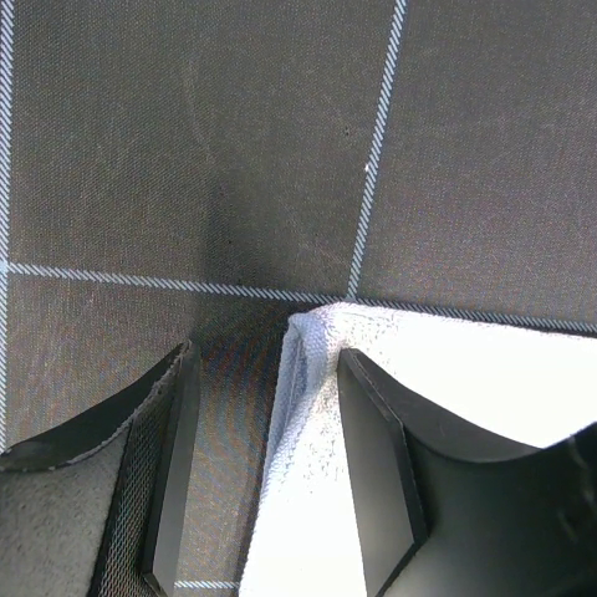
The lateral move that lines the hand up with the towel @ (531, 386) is 89 mm right.
